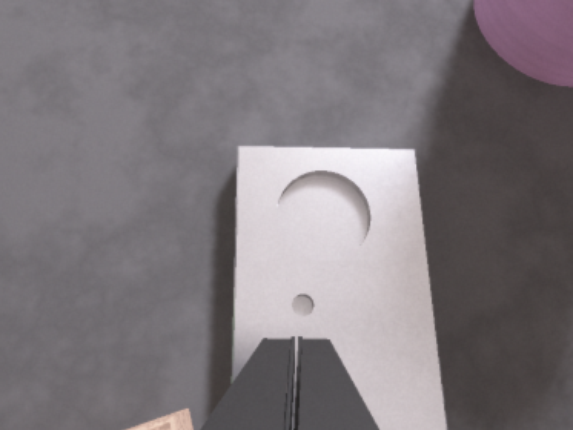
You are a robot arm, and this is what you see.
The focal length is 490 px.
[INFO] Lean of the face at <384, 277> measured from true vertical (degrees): 90
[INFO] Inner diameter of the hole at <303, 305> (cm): 0.6
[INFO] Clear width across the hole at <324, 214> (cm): 2.7
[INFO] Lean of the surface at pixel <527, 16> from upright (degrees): 0
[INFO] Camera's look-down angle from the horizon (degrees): 72
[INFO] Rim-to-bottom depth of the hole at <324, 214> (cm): 0.4
